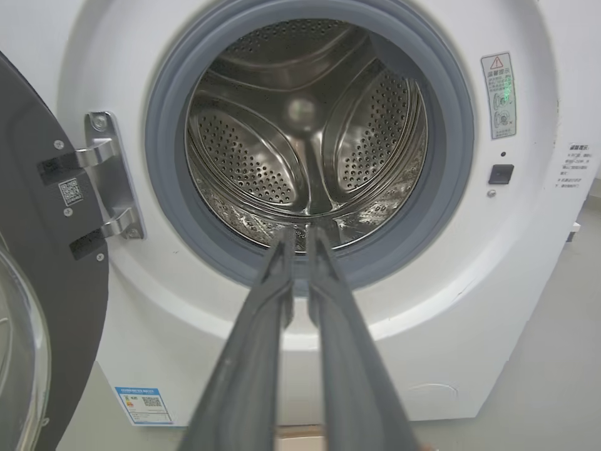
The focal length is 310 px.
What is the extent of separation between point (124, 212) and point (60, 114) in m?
0.108

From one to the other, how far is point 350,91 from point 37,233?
0.579m

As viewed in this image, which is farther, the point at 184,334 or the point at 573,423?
the point at 573,423

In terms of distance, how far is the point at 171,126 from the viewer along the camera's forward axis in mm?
302

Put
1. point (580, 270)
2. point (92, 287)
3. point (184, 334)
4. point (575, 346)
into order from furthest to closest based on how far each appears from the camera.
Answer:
point (580, 270) → point (575, 346) → point (184, 334) → point (92, 287)

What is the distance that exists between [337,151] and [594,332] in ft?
2.510

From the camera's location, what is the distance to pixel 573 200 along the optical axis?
32.0 cm

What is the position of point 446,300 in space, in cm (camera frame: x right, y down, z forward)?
(18.7, 9.8, 39.5)

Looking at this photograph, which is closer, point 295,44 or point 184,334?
point 184,334

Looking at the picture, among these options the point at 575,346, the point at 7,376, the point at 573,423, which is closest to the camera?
the point at 7,376

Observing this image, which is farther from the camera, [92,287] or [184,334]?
[184,334]

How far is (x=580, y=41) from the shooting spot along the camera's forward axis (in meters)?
0.244

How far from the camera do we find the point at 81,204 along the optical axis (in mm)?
279

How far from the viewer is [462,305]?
1.292 feet

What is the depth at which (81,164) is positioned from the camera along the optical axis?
0.909 ft

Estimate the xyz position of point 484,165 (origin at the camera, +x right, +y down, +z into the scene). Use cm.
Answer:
(19.6, -6.4, 32.1)

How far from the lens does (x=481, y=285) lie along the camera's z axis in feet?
1.238

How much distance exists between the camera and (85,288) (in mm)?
298

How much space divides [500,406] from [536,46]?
2.052 ft

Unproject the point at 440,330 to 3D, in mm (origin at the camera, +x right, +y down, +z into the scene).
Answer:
(190, 143, 417)

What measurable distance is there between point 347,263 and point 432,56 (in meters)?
0.259

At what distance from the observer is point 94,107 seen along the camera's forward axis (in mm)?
291

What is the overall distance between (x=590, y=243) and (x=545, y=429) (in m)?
0.833
